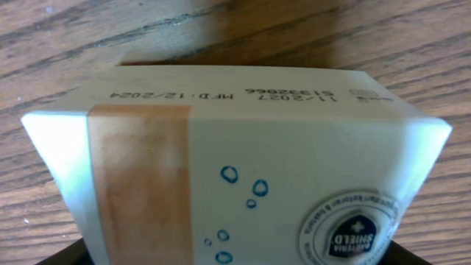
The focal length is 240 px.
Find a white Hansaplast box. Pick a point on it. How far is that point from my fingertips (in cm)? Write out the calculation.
Where the fingertips would meet: at (232, 219), depth ~ 9.5 cm
White Hansaplast box: at (224, 165), depth ~ 4.7 cm
Forward = object depth - fingertip depth = 4.7 - 9.5 = -4.8 cm
Right of the fingertips ~ -0.1 cm
Down from the fingertips ~ -2.8 cm
Total distance = sqrt(forward**2 + right**2 + down**2) = sqrt((-4.8)**2 + (-0.1)**2 + (-2.8)**2) = 5.6 cm
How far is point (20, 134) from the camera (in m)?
0.09
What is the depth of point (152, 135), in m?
0.04
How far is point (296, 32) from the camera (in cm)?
6.9
